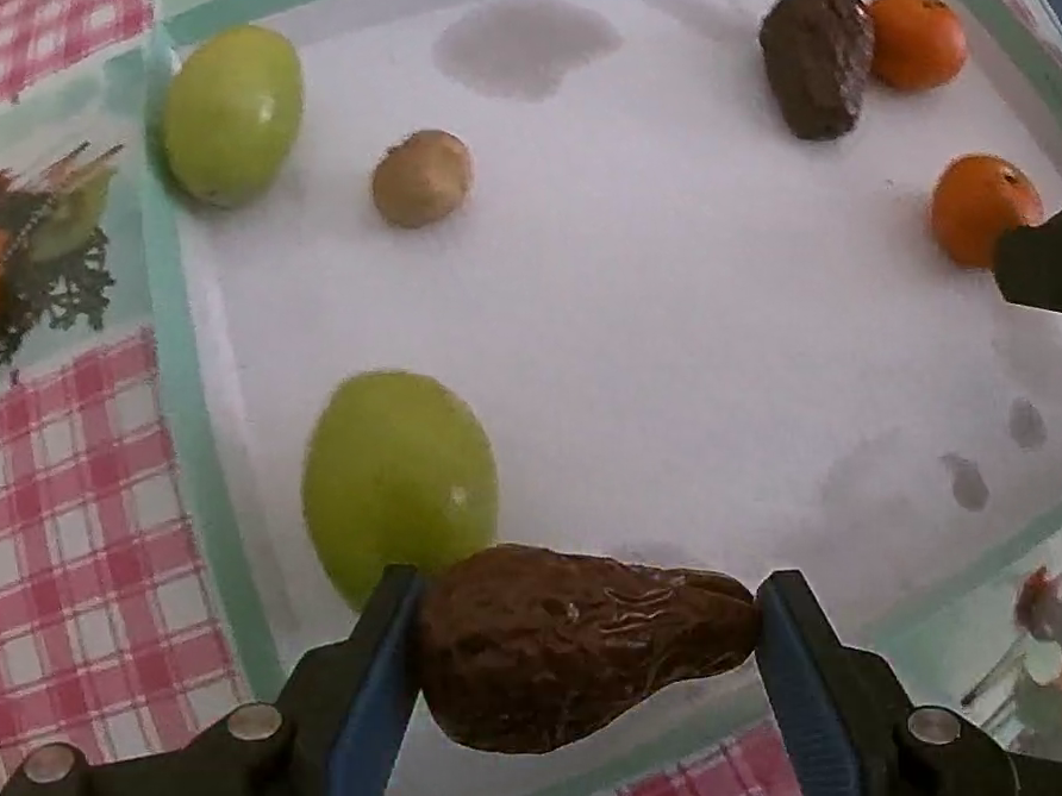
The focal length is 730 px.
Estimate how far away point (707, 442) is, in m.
0.17
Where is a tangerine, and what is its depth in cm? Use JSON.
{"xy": [979, 198], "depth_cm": 18.0}
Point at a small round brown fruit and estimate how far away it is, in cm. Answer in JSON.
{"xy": [424, 176], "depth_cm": 17.1}
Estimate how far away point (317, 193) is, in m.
0.19
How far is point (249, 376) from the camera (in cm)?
16.8
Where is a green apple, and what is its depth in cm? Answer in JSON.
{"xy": [397, 472], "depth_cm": 12.8}
